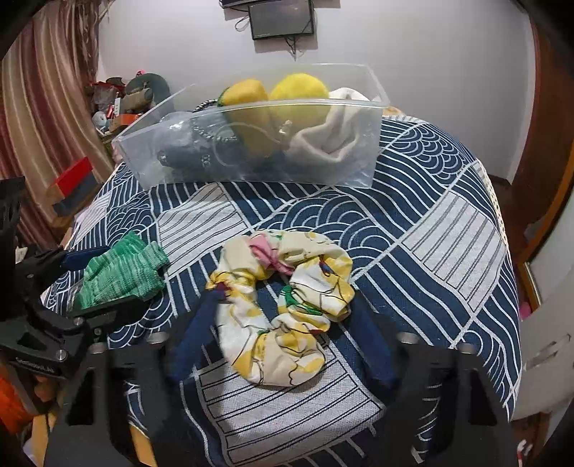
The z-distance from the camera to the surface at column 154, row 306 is 5.4 inches.
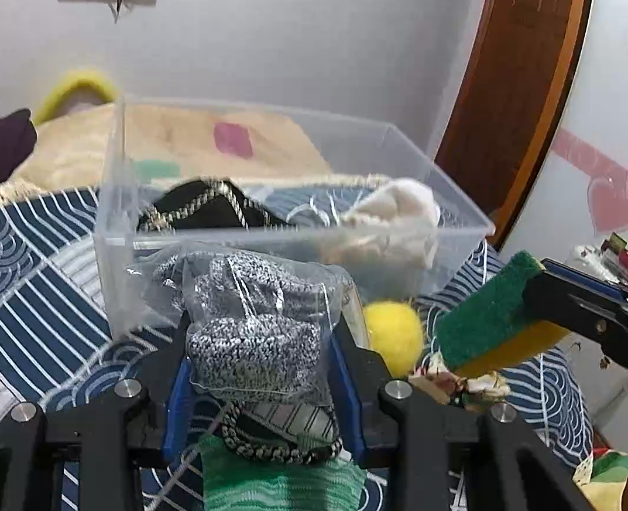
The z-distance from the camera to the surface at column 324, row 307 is 4.7 inches.
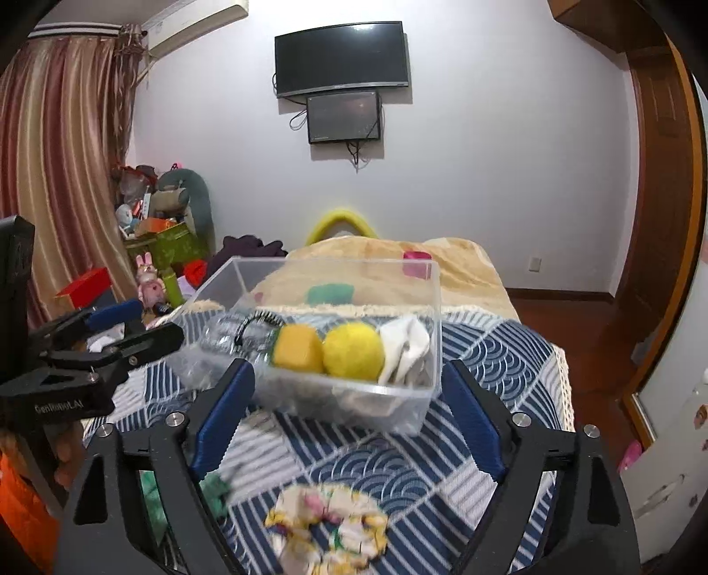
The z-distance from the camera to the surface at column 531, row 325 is 55.5 inches.
